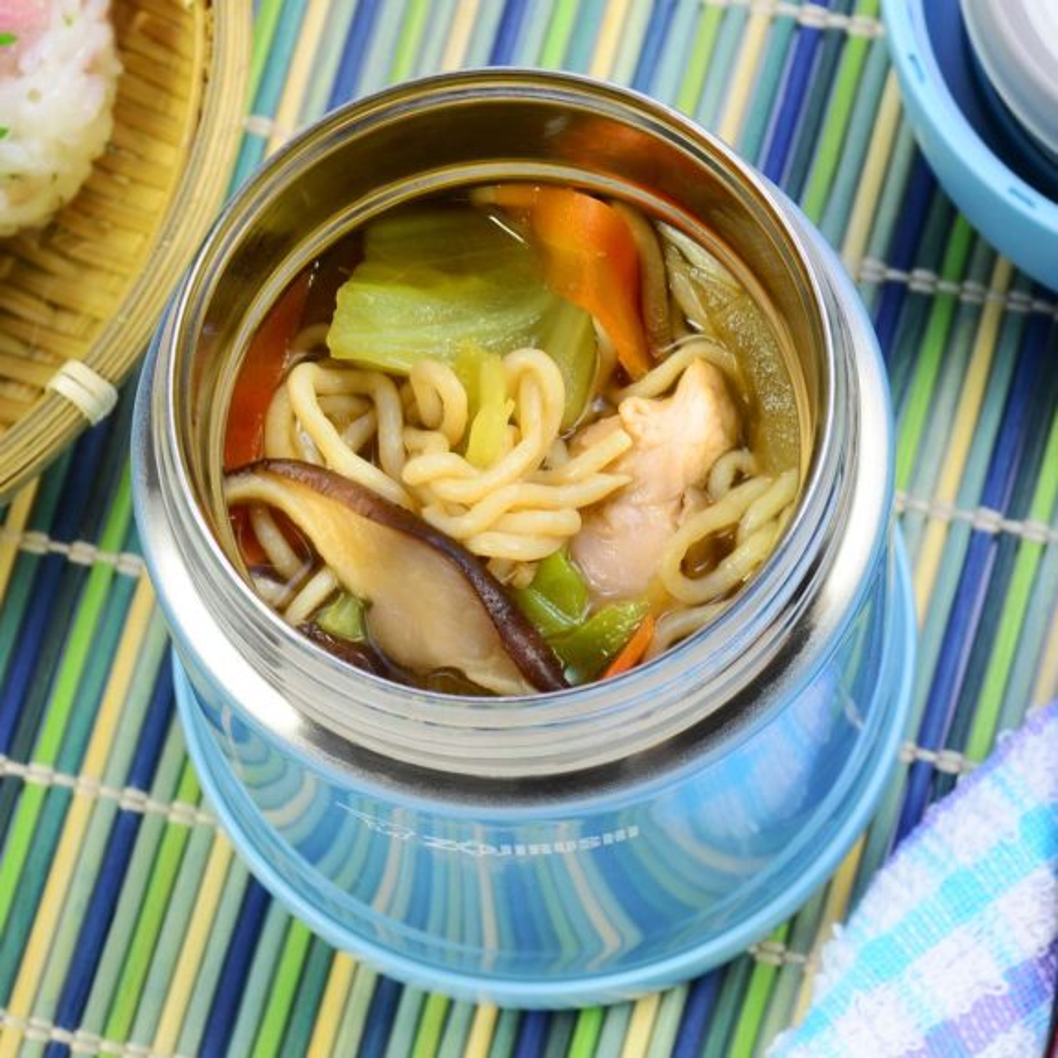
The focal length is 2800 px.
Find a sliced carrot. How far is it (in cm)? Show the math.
Position in the image: (262, 376)
Edge pixels: (229, 470), (304, 273)
Apparent size = √((304 - 229)² + (470 - 273)²) = 211 px
Actual size ≈ 2.6 cm
Depth = focal length × actual size / apparent size = 2800 × 2.6 / 211 = 34.5 cm
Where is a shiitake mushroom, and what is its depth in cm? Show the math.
Position in the image: (405, 578)
Edge pixels: (251, 464), (560, 689)
Apparent size = √((560 - 251)² + (689 - 464)²) = 382 px
Actual size ≈ 4.6 cm
Depth = focal length × actual size / apparent size = 2800 × 4.6 / 382 = 33.7 cm
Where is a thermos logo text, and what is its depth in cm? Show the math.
Position in the image: (501, 847)
Edge pixels: (346, 810), (637, 836)
Apparent size = √((637 - 346)² + (836 - 810)²) = 292 px
Actual size ≈ 3.5 cm
Depth = focal length × actual size / apparent size = 2800 × 3.5 / 292 = 33.6 cm
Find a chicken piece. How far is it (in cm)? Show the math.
Position in the image: (654, 479)
Edge pixels: (595, 593), (711, 365)
Apparent size = √((711 - 595)² + (593 - 365)²) = 256 px
Actual size ≈ 3.1 cm
Depth = focal length × actual size / apparent size = 2800 × 3.1 / 256 = 33.9 cm
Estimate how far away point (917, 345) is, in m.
0.42
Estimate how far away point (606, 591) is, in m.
0.34
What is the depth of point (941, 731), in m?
0.41
